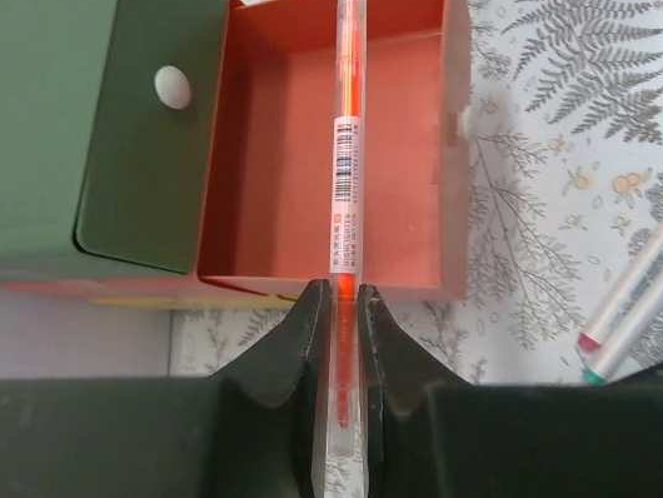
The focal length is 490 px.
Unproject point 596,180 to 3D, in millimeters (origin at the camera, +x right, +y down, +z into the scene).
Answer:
(175, -45, 317)

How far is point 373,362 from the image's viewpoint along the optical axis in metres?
0.088

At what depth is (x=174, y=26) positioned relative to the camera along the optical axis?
0.264 metres

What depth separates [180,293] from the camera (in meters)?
0.337

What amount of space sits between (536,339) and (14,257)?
299mm

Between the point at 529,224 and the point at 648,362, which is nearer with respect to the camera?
the point at 648,362

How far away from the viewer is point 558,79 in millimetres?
343

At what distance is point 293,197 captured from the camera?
337 millimetres

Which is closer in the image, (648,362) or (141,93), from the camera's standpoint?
(141,93)

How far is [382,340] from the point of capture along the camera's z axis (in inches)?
3.87

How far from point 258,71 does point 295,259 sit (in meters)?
0.154

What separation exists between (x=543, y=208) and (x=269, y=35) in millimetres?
226

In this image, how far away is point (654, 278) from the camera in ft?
0.938

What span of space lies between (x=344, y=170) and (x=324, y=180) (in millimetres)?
175

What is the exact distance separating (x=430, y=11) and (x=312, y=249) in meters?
0.169

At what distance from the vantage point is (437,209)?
228 millimetres

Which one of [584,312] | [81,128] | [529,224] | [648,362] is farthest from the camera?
[529,224]

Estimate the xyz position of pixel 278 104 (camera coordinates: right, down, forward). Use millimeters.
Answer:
(-39, -107, 362)

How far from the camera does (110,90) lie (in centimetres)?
22.8

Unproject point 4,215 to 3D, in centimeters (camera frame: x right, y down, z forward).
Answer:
(-15.9, -1.6, 24.0)

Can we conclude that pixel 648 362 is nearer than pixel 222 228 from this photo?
Yes

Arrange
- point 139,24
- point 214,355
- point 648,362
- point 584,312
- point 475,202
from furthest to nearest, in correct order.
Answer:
point 214,355 > point 475,202 > point 584,312 > point 648,362 > point 139,24

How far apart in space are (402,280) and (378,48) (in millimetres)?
167
